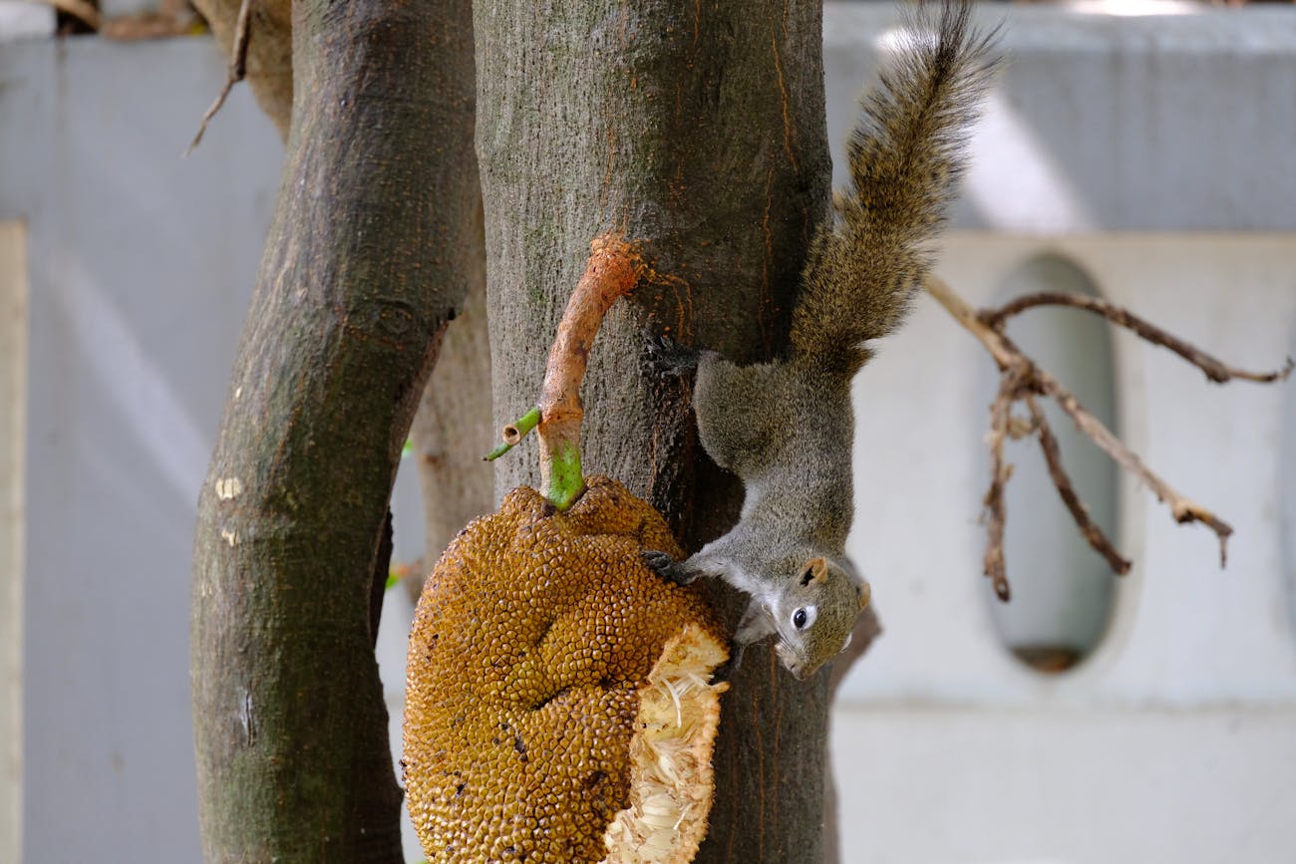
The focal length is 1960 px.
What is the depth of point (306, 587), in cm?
68.3
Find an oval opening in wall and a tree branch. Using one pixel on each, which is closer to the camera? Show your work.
Oval opening in wall: pixel (1033, 500), depth ≈ 157.9 cm
Tree branch: pixel (1072, 493), depth ≈ 88.1 cm
Compare the depths: 88.1 < 157.9
Answer: tree branch
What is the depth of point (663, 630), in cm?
56.7
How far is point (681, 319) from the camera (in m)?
0.613
